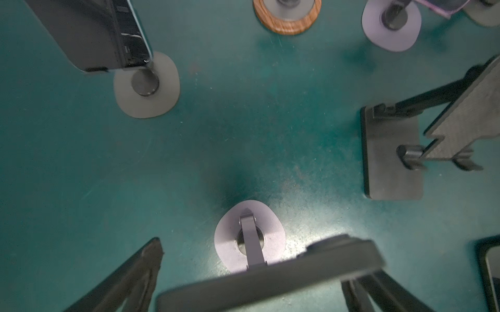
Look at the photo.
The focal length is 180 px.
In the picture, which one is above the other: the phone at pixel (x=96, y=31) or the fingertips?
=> The phone at pixel (x=96, y=31) appears above the fingertips in the picture.
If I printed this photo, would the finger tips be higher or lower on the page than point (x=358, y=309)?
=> In the photo, the finger tips appear higher than point (x=358, y=309).
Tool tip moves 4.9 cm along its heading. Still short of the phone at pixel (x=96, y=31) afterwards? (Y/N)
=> Y
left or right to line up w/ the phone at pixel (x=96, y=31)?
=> Easy: left.
